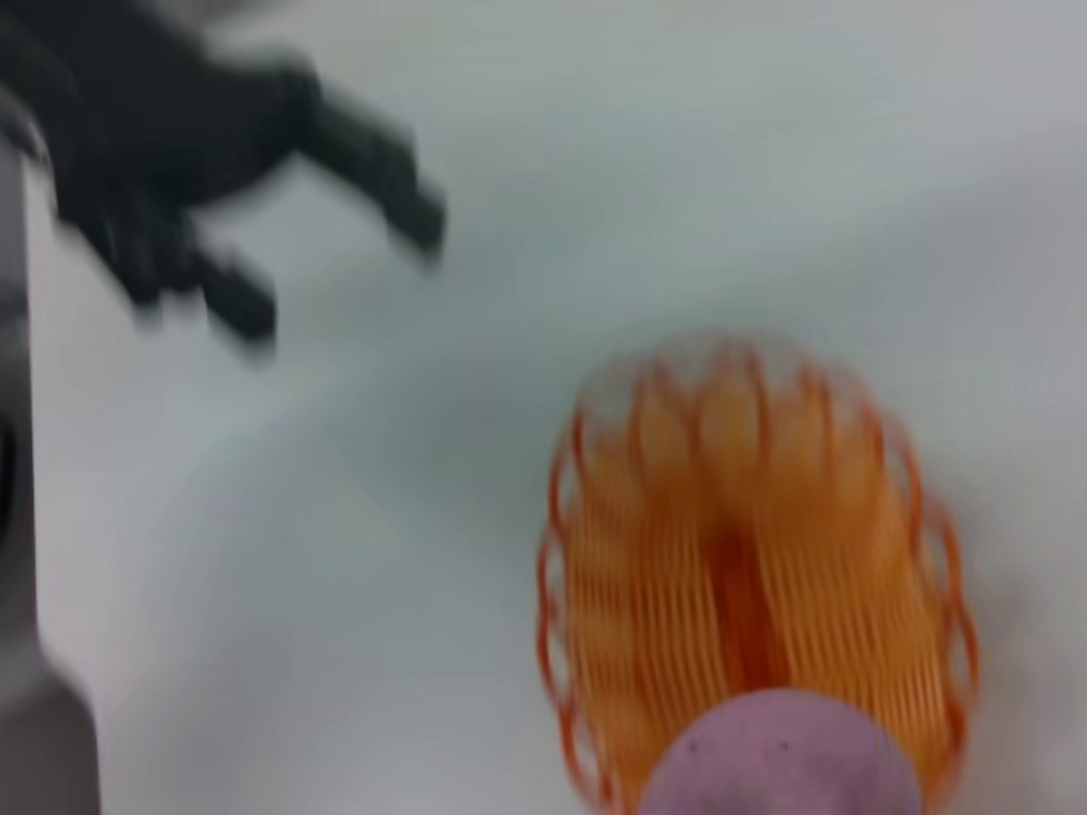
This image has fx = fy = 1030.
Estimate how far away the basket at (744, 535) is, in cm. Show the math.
True size ≈ 15.5 cm
Edge pixels: (537, 578), (958, 566)
Apparent size = √((958 − 537)² + (578 − 566)²) = 421 px
Distance from the camera = focal length × true size ÷ apparent size = 1030 × 15.5 ÷ 421 = 37.9 cm
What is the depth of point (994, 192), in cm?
47.2
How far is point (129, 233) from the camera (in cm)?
30.1
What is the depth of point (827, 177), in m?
0.51
